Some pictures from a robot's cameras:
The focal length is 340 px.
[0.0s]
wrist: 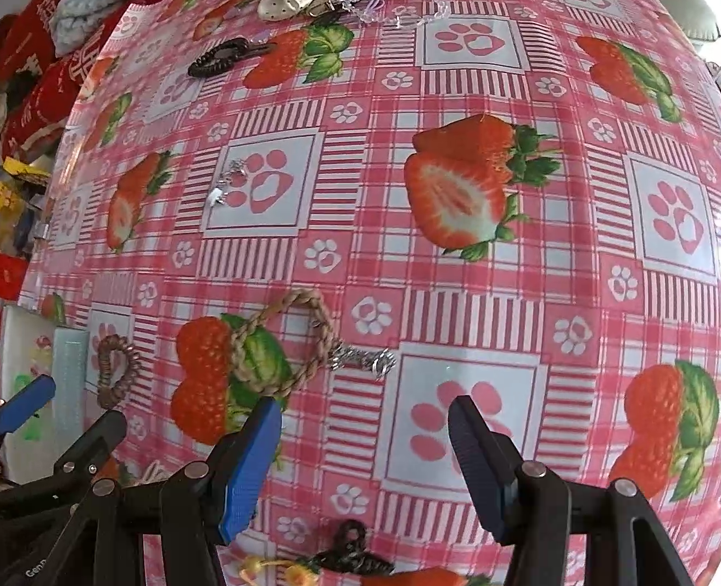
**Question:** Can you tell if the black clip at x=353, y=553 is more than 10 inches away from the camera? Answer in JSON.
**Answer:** {"estimate": false}

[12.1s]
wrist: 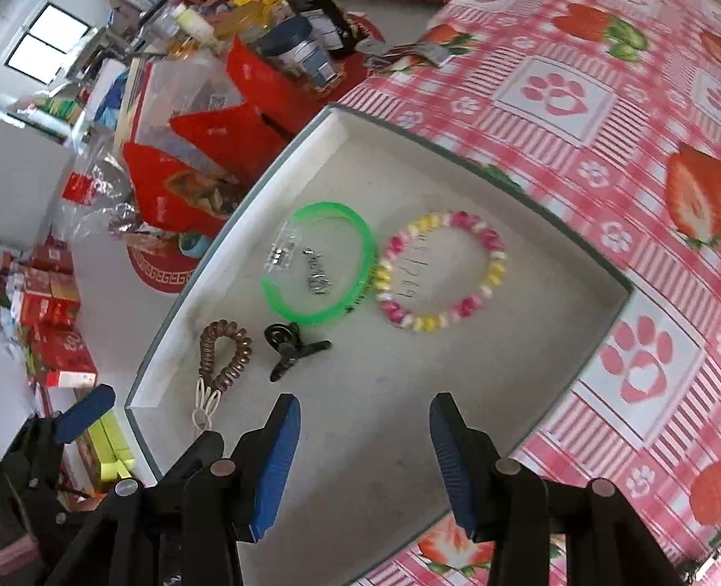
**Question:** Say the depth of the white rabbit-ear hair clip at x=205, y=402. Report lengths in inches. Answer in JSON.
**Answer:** {"estimate_in": 8.3}

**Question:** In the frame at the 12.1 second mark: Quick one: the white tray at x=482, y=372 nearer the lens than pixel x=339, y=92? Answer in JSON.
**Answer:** {"estimate": true}

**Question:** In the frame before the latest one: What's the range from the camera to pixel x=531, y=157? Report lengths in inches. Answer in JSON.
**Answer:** {"estimate_in": 6.1}

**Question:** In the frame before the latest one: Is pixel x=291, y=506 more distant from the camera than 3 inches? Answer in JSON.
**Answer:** {"estimate": true}

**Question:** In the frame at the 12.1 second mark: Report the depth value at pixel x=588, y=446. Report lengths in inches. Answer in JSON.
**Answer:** {"estimate_in": 5.2}

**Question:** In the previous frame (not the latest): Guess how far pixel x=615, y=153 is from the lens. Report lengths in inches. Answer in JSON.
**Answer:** {"estimate_in": 5.6}

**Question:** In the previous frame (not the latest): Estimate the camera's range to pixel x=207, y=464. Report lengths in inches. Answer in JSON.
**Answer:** {"estimate_in": 2.9}

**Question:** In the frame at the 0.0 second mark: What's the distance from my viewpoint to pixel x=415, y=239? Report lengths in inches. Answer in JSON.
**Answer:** {"estimate_in": 6.5}

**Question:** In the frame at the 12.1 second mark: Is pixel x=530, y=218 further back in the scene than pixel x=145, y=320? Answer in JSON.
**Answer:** {"estimate": false}

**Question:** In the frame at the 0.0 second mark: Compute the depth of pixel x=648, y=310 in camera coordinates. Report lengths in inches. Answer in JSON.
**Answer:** {"estimate_in": 5.0}

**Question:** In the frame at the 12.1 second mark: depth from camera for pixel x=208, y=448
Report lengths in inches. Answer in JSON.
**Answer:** {"estimate_in": 5.6}

